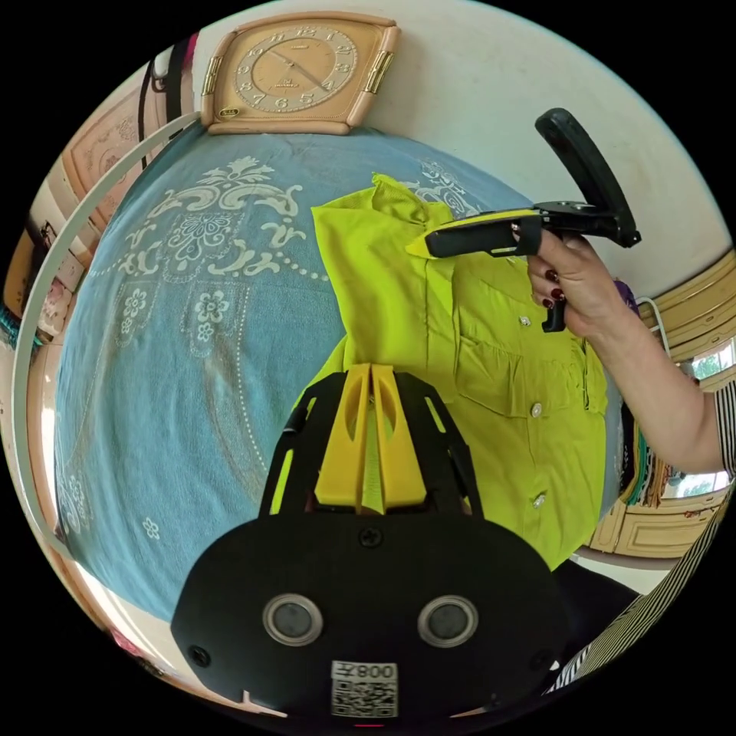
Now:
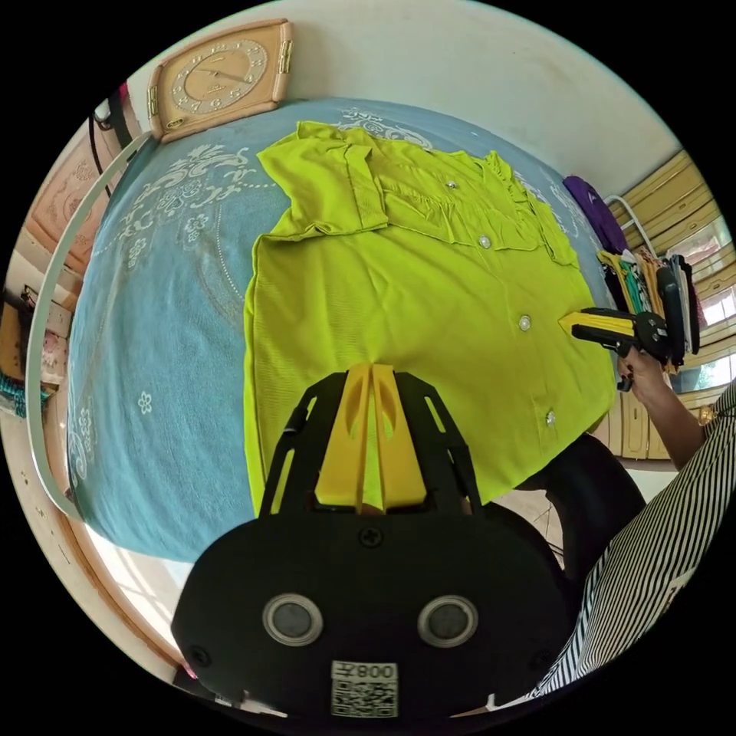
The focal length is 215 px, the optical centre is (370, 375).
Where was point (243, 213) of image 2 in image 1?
[276, 320]
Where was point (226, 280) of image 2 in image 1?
[247, 436]
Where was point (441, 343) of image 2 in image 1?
hidden
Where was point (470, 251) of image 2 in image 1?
[520, 426]
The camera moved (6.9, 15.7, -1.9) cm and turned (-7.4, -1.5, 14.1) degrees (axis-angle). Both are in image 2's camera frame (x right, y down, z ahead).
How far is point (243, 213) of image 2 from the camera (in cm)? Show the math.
In image 1: (276, 320)
Lens distortion: too large to triangulate
Estimated depth ~ 20.5 cm
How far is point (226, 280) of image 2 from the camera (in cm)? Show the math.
In image 1: (247, 436)
Lens distortion: too large to triangulate
Estimated depth ~ 19.1 cm
